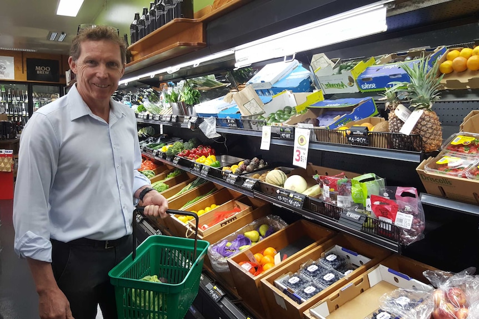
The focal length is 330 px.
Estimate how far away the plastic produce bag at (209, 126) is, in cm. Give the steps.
Opposite edges: (205, 118), (212, 138)
Real size ≈ 18.0 cm
Size in pixels = √((212 - 205)² + (138 - 118)²) = 21 px
Depth = focal length × real size / size in pixels = 330 × 18.0 / 21 = 282.9 cm
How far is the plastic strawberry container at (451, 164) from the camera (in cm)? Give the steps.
Opposite edges: (424, 169), (478, 157)
Real size ≈ 21.0 cm
Size in pixels = √((478 - 424)² + (169 - 157)²) = 55 px
Depth = focal length × real size / size in pixels = 330 × 21.0 / 55 = 126.0 cm
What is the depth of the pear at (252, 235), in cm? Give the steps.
Opposite edges: (244, 235), (259, 235)
Real size ≈ 11.6 cm
Size in pixels = 259 - 244 = 15 px
Depth = focal length × real size / size in pixels = 330 × 11.6 / 15 = 255.2 cm
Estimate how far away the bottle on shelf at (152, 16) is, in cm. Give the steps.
Opposite edges: (153, 2), (152, 32)
Real size ≈ 30.4 cm
Size in pixels = √((153 - 152)² + (32 - 2)²) = 30 px
Depth = focal length × real size / size in pixels = 330 × 30.4 / 30 = 334.4 cm
